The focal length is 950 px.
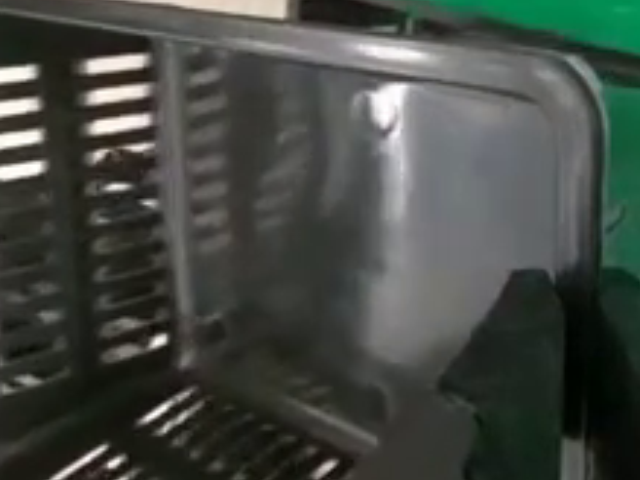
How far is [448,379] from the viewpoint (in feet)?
0.26

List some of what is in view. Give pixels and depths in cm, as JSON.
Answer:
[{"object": "black perforated plastic basket", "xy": [267, 259], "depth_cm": 23.5}]

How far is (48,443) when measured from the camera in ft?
0.77

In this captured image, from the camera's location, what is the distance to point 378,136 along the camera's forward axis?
0.20 m

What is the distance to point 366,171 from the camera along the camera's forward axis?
204mm

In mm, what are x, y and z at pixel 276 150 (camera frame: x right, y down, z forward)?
(-9, -21, 220)

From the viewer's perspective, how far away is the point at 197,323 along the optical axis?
0.834ft

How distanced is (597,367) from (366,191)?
12.1 cm

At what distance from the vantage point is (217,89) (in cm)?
22.4

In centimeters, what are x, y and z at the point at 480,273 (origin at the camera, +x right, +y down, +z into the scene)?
(3.2, 0.7, 18.7)

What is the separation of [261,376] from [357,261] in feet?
0.16

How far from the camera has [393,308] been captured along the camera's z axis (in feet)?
0.70

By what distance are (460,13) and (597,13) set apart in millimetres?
47

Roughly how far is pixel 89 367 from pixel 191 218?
43mm

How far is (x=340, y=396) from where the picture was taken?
232 millimetres
